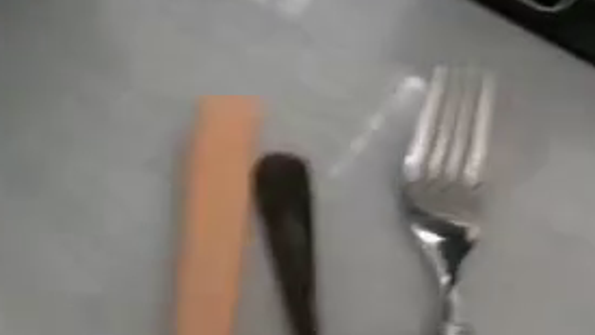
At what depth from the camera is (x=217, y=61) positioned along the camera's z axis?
0.29 meters

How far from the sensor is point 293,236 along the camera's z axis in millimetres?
245

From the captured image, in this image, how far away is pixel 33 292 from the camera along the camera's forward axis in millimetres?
216

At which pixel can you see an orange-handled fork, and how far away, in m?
(206, 295), 0.221 m

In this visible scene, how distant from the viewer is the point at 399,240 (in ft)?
0.85

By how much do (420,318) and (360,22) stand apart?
13.2 cm

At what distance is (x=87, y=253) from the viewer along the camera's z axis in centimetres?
22.9

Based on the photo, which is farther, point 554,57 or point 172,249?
point 554,57

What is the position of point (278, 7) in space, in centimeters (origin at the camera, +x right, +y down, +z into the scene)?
(-1.0, -6.7, 31.0)

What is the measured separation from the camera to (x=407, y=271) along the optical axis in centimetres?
25.1

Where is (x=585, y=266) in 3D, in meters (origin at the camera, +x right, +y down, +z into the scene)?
(0.099, 0.036, 0.269)

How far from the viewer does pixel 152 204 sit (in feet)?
0.80

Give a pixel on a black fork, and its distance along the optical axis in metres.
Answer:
[286, 253], 0.242 metres

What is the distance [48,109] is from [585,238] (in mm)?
203

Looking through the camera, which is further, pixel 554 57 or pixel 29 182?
pixel 554 57

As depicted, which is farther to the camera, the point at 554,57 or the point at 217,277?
the point at 554,57

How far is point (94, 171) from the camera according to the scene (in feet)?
0.81

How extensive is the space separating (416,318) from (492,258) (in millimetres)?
40

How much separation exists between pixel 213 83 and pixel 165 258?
80mm

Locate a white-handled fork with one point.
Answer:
(446, 232)
